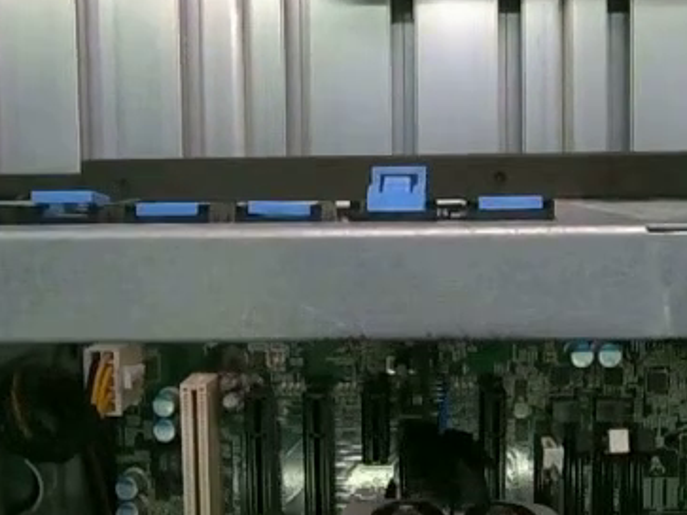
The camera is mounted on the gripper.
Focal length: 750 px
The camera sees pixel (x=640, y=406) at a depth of 25.4cm.
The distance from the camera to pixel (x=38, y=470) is 24.1cm.
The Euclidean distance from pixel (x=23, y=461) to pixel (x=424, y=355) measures 13.1cm.
